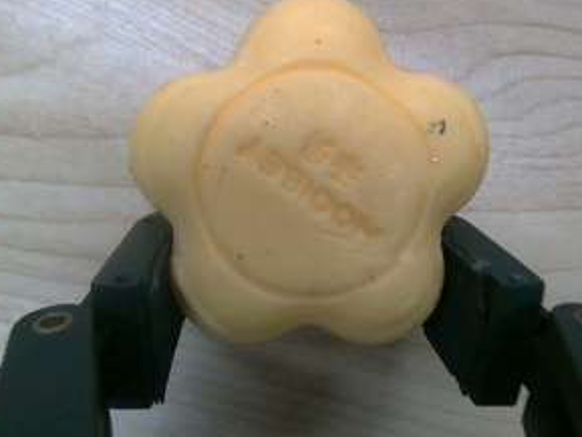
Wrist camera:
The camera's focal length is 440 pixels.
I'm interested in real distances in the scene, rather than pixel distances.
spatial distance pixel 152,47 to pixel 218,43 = 1.7 centimeters.
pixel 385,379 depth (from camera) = 11.7 centimeters.
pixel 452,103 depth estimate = 6.5 centimeters.
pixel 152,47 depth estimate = 10.8 centimeters.
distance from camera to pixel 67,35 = 10.7 centimeters.
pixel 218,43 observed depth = 10.8 centimeters.
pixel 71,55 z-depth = 10.7 centimeters.
